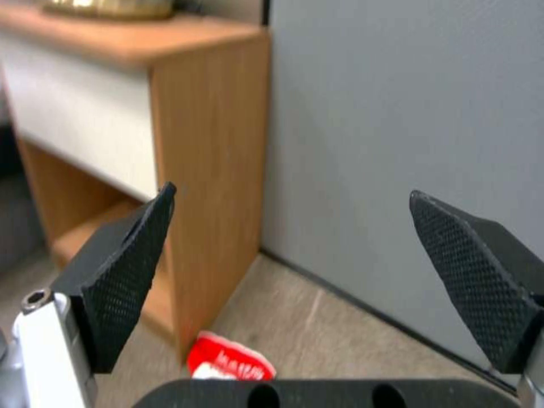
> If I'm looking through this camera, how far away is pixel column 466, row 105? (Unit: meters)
0.428 m
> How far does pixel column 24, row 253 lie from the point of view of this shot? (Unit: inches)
26.5 in
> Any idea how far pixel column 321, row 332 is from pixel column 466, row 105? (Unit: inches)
16.7 in
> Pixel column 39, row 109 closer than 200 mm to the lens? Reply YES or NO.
NO
